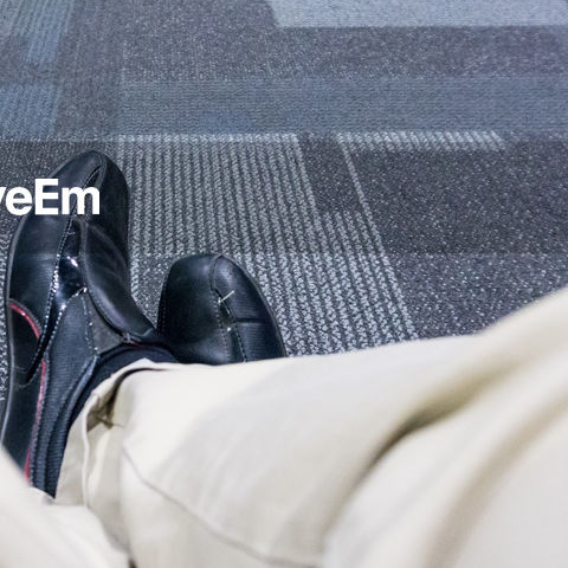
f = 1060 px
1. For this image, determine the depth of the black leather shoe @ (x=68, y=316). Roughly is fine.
about 87 centimetres
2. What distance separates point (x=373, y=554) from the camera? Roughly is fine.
about 45 centimetres
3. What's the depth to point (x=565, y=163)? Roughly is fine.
about 119 centimetres
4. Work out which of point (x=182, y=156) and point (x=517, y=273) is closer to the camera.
point (x=517, y=273)
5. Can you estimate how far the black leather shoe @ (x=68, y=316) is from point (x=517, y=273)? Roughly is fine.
about 46 centimetres
